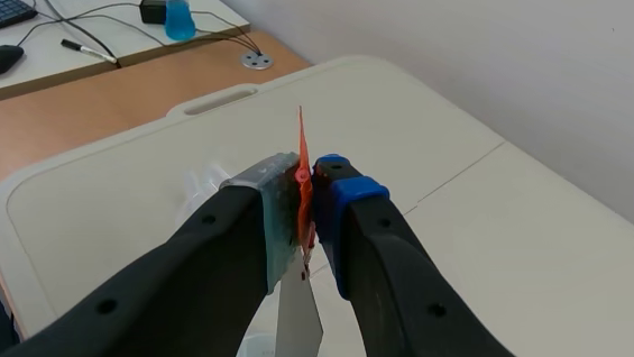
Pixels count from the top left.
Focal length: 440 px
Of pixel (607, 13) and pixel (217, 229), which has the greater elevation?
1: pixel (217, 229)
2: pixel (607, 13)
1: pixel (217, 229)

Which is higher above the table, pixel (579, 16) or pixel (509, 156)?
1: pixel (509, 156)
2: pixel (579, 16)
2: pixel (579, 16)

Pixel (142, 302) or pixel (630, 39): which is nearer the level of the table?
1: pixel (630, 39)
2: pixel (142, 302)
1: pixel (630, 39)

